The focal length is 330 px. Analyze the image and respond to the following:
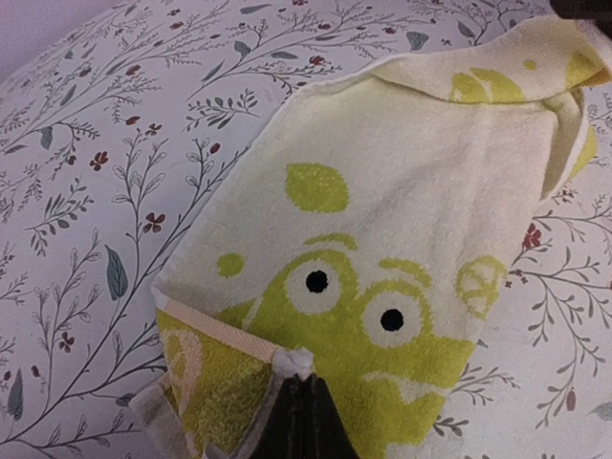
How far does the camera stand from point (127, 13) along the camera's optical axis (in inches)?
12.30

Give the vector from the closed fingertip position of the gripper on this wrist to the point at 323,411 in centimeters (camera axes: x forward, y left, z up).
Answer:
(-2.3, -0.5, 0.6)

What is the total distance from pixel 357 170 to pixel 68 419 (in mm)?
209

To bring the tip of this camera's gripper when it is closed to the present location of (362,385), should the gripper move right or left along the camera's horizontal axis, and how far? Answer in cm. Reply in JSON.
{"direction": "right", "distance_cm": 2.3}

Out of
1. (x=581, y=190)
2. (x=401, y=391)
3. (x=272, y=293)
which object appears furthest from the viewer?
(x=581, y=190)

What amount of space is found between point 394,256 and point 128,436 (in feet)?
0.50

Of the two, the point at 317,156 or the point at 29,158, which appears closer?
the point at 317,156

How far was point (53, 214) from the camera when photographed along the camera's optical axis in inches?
7.09

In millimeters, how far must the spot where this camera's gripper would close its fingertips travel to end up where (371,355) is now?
38

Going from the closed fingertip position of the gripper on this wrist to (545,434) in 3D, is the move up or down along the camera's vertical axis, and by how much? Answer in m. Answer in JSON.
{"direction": "down", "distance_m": 0.048}

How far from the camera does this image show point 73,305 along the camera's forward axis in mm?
151

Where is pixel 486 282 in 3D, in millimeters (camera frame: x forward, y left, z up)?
(125, -80, -25)

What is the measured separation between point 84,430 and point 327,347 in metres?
0.14

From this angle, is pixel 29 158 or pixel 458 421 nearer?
pixel 458 421

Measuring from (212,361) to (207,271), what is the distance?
49mm

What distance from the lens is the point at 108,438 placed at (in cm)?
11.8

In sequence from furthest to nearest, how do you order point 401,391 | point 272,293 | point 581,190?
1. point 581,190
2. point 272,293
3. point 401,391

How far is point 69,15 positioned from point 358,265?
520 mm

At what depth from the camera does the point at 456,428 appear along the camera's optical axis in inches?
4.43

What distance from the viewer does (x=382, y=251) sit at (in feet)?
0.46

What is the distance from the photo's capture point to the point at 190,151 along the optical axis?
190 millimetres

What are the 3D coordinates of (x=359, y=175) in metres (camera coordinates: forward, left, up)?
(0.167, -0.029, 0.026)

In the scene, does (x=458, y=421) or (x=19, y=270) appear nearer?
(x=458, y=421)

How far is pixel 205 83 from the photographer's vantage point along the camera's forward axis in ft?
0.72

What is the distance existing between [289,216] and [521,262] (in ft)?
0.41

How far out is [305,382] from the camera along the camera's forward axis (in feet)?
0.29

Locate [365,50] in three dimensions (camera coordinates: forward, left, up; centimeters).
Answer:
(22.4, -4.8, 13.5)
